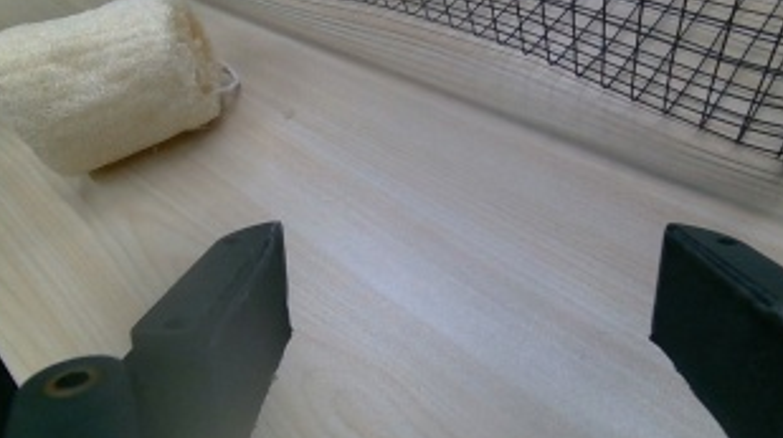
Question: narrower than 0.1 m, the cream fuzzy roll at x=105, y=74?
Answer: yes

